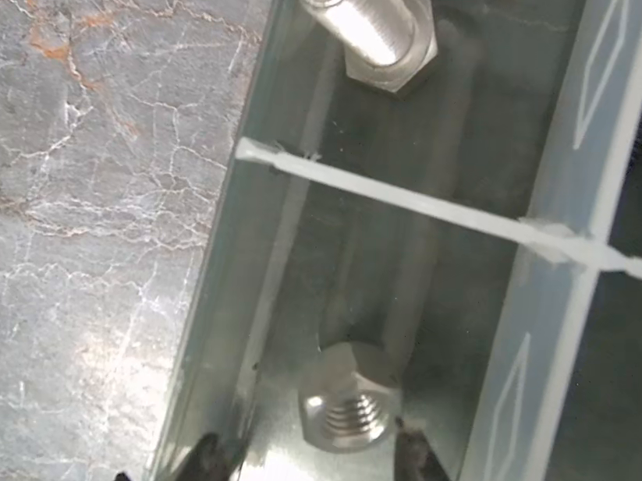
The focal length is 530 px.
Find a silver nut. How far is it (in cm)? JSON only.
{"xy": [348, 389], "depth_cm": 12.9}
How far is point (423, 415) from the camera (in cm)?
13.8
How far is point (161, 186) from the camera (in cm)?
15.9
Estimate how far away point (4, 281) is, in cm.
16.9
